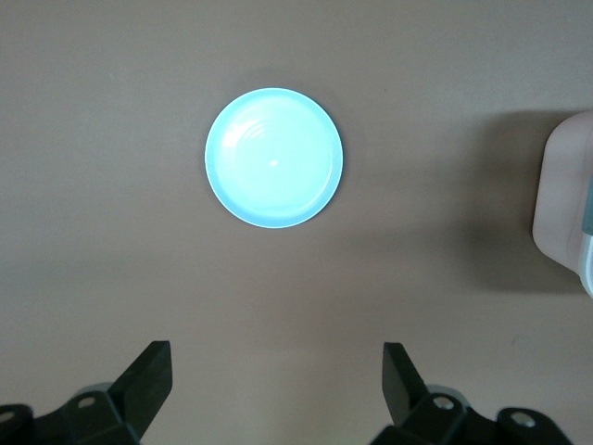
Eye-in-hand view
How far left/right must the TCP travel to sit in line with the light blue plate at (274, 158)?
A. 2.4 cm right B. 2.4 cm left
B.
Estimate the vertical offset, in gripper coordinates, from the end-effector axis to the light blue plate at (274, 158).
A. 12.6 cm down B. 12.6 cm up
B.
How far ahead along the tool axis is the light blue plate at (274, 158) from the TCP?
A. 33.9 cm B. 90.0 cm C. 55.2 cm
A.
